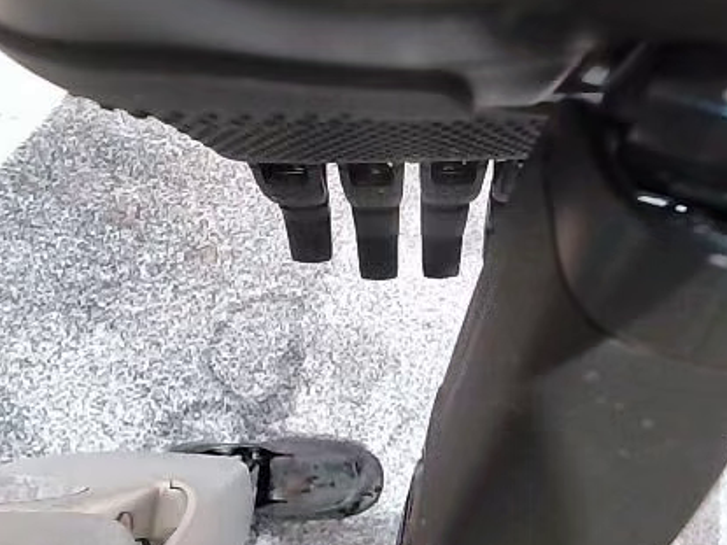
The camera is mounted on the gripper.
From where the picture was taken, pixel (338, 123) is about 8 centimetres away.
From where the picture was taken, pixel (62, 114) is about 55 centimetres away.
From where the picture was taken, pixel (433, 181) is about 14 centimetres away.
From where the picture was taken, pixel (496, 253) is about 6 centimetres away.
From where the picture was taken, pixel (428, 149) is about 9 centimetres away.
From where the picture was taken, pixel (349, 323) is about 51 centimetres away.
